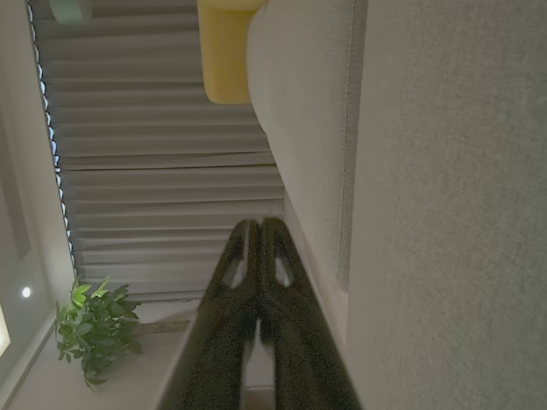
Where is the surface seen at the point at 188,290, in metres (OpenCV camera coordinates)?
(-0.864, 0.861, 4.329)

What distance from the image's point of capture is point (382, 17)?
12.54 inches

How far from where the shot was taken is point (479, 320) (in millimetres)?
199

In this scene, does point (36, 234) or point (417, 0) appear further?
point (36, 234)

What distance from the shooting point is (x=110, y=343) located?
341.6 cm

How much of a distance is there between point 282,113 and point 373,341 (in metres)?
0.716

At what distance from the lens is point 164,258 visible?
4196 millimetres

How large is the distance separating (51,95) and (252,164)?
184.2 cm

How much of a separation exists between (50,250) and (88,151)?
104.2 cm

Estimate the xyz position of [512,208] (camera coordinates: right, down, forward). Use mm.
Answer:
(95, 2, 175)

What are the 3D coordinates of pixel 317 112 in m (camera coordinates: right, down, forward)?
(0.068, -0.143, 0.668)

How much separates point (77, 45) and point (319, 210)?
11.500ft

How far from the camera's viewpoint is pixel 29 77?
11.413ft

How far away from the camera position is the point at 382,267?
317mm

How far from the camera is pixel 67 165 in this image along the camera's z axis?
12.490 feet

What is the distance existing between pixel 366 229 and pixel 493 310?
174mm

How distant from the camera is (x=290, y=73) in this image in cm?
85.9

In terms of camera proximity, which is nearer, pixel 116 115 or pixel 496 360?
pixel 496 360

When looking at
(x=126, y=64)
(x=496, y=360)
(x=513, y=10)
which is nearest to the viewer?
(x=513, y=10)

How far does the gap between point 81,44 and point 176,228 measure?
5.912 ft

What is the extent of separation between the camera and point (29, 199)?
3.824 metres

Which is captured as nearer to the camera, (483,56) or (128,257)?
(483,56)

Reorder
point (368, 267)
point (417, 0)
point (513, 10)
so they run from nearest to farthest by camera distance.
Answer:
point (513, 10) < point (417, 0) < point (368, 267)
